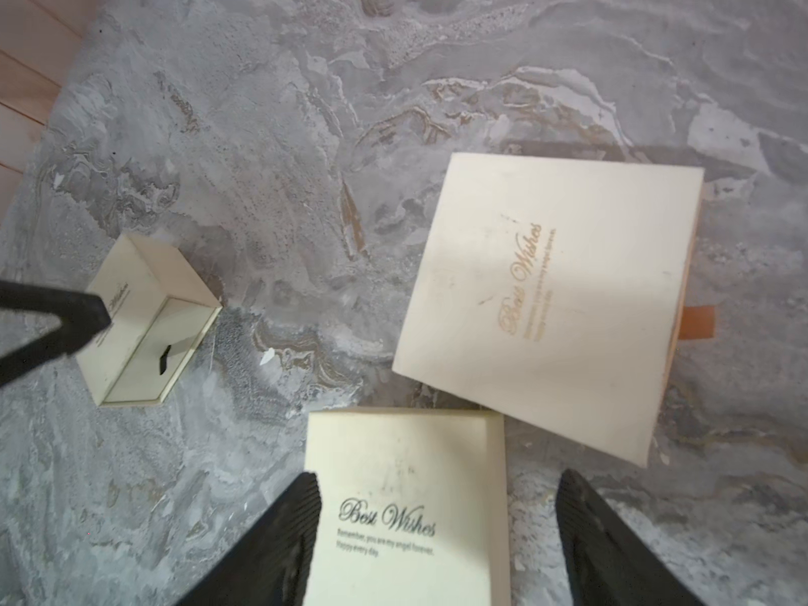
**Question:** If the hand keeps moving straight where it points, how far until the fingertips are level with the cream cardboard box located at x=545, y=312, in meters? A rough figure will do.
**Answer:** 0.05 meters from the fingertips.

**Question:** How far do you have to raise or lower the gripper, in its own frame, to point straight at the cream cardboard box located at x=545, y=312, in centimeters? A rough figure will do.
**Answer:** The gripper should go 3 centimeters up.

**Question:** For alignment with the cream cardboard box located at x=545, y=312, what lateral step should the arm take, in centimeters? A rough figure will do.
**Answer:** Something like 4 centimeters right.

